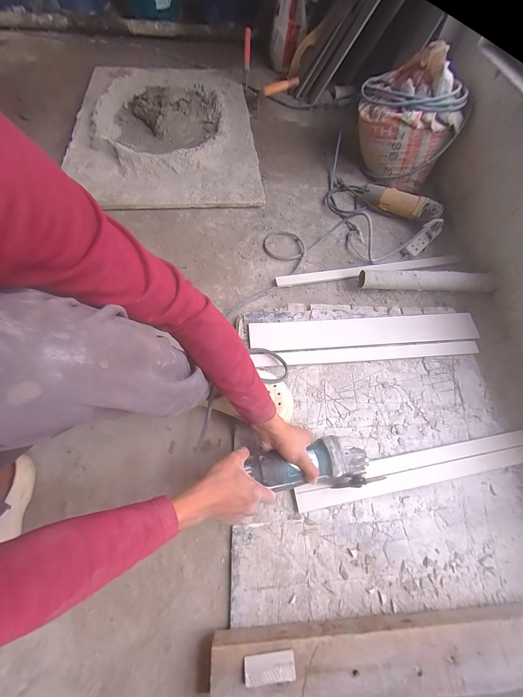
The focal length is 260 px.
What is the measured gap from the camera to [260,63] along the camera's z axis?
0.970 m

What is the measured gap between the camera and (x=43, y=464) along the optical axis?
501 mm

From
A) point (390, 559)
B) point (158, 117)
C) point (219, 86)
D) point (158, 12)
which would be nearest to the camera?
point (390, 559)

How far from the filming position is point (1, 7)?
3.576ft

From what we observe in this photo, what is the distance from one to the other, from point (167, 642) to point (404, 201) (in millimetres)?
1175

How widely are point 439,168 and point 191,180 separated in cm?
78.7

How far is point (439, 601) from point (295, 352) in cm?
51.3

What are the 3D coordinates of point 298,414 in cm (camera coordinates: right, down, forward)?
(8.3, 14.6, 56.7)

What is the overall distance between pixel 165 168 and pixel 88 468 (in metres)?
0.849

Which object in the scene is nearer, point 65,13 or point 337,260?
point 337,260

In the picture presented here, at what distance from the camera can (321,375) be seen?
1.987 ft

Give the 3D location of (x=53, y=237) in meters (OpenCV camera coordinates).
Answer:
(-0.146, -0.078, 0.179)

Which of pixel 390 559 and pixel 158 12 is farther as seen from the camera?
pixel 158 12

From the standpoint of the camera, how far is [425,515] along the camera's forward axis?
0.496 metres

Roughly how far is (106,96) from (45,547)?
4.313 ft

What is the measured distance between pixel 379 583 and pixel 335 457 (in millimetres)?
238

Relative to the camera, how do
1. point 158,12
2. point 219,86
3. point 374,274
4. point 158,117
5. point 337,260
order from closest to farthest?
point 374,274
point 337,260
point 158,117
point 219,86
point 158,12

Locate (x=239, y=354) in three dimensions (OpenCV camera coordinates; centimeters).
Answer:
(-3.3, 0.9, 38.5)

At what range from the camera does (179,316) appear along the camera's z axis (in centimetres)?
32.3

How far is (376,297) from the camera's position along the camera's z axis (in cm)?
71.3

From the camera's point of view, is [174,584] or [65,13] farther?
[65,13]

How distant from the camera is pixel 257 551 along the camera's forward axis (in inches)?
18.26

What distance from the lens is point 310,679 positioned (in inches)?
14.42
